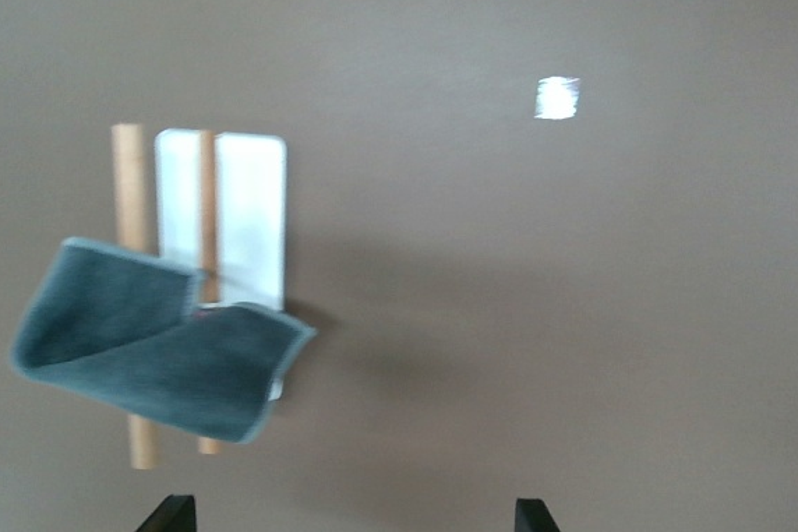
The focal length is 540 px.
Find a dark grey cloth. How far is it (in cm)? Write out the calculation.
Location: (113, 331)
Edge pixels: (35, 298), (276, 379)
Span in pixels = √((276 - 35)² + (379 - 298)²) = 254 px
Physical span ≈ 16.2 cm
Distance = focal length × physical span / span in pixels = 540 × 16.2 / 254 = 34.4 cm
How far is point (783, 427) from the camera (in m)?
0.510
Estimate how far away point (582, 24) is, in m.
0.420
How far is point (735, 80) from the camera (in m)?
0.428
